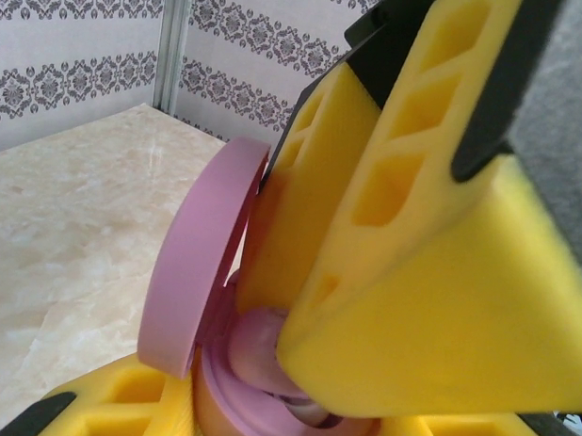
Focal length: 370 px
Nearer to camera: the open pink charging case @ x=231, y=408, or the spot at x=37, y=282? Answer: the open pink charging case @ x=231, y=408
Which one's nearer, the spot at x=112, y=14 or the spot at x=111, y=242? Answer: the spot at x=111, y=242
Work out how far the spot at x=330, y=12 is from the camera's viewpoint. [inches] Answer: 25.8 inches
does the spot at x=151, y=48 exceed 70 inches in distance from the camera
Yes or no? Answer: no
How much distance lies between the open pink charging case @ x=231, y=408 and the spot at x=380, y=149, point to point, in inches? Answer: 2.0 inches
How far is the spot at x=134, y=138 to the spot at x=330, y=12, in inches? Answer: 16.3 inches
